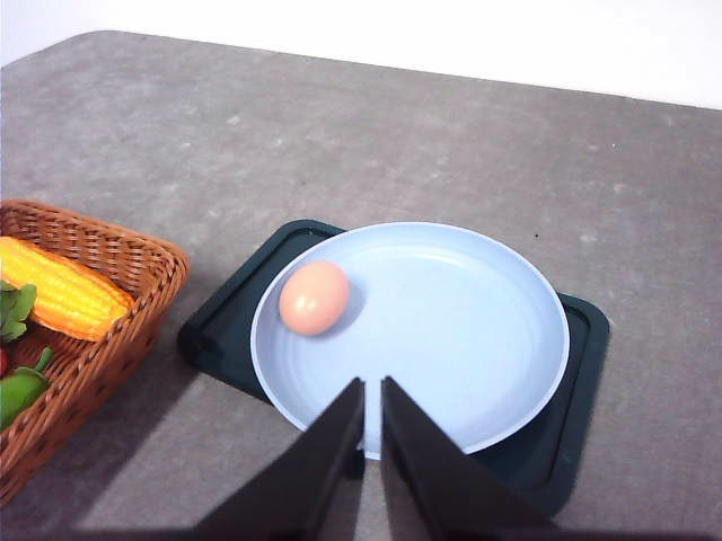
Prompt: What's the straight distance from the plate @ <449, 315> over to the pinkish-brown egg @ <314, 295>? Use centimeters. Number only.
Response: 9.7

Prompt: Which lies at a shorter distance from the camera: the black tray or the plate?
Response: black tray

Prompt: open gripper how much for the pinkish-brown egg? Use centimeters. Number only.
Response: 5.2

